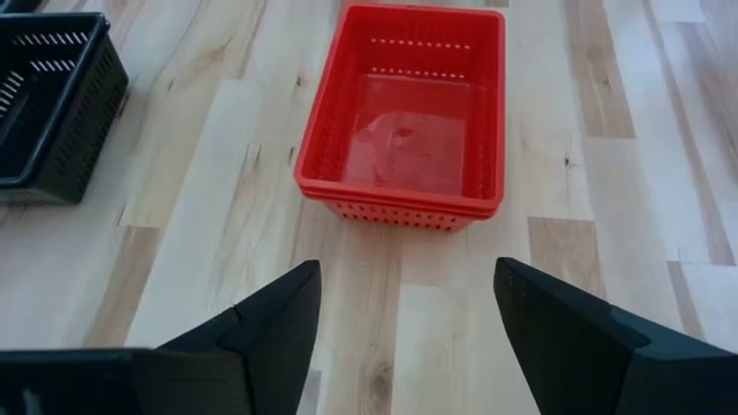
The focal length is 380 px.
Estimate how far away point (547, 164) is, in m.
0.289
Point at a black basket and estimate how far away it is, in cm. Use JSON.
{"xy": [65, 93], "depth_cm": 25.7}
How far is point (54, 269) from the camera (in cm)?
26.8
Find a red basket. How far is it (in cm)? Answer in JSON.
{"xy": [400, 166], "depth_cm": 28.6}
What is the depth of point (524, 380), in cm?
22.5
